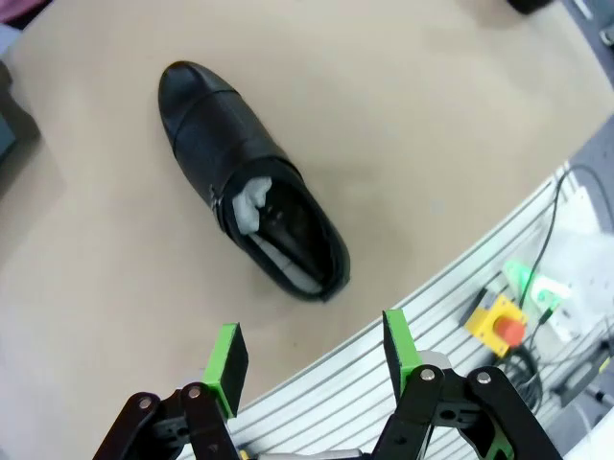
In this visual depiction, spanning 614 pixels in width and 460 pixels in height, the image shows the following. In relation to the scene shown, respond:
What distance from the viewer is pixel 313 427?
52.0 centimetres

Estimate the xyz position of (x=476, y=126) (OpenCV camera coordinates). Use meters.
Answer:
(0.191, -0.124, 0.354)

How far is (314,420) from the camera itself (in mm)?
519

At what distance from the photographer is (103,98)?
32.9 centimetres

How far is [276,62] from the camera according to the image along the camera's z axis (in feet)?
1.107

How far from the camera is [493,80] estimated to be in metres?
0.350

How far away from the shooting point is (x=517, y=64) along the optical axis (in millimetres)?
350

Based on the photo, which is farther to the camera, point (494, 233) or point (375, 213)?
point (494, 233)

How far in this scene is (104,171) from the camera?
336 millimetres

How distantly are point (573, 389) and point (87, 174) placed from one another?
881 millimetres

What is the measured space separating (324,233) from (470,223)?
0.617 ft

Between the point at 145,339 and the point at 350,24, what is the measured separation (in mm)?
423

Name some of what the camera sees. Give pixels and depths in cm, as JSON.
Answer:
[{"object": "ribbed metal rail", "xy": [451, 287], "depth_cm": 51.0}, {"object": "yellow emergency-stop box", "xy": [499, 321], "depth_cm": 44.6}, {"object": "table", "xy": [413, 106], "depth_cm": 34.9}]

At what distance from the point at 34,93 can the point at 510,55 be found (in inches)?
24.14

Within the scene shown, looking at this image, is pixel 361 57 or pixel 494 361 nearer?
pixel 361 57

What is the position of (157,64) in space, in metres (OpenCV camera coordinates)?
(-0.168, -0.190, 0.330)

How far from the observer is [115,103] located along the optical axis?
331 millimetres

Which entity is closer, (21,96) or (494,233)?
(21,96)
